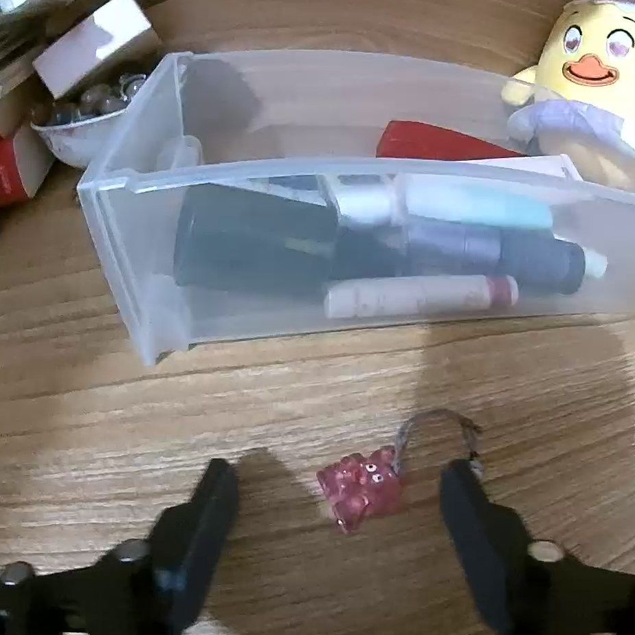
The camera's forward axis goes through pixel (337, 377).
**What is the 3D position of the small pink translucent charm relative to the camera, given as x, y, z in millimeters with axes x right, y down, z forward?**
(6, 38, 124)

